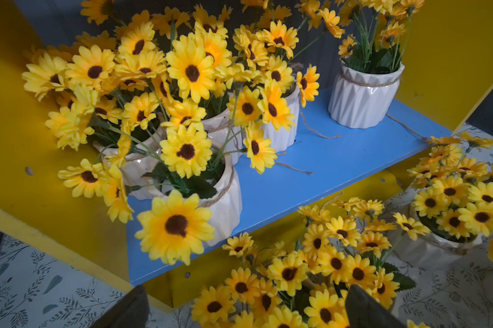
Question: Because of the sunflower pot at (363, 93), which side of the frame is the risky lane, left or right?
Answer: right

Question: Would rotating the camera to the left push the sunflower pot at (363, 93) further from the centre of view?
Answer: yes

